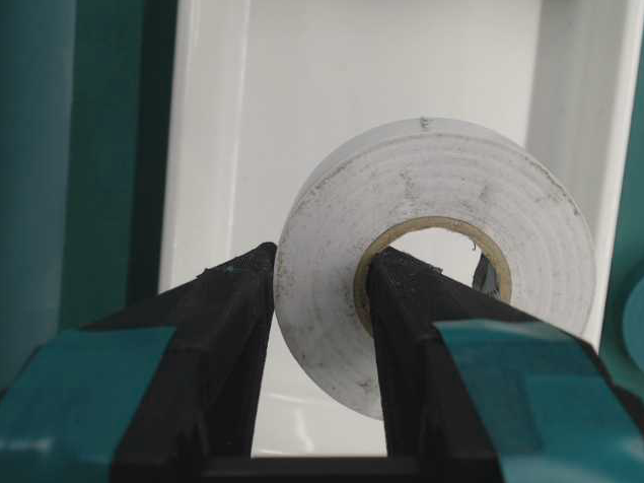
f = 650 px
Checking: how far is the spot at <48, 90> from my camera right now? about 0.368 m
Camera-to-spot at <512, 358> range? about 0.088 m
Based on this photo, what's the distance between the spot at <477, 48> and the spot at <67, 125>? about 0.235 m
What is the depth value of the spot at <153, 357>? about 0.091 m
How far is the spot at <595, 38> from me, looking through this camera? about 0.321 m
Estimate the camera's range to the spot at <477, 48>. about 0.347 m
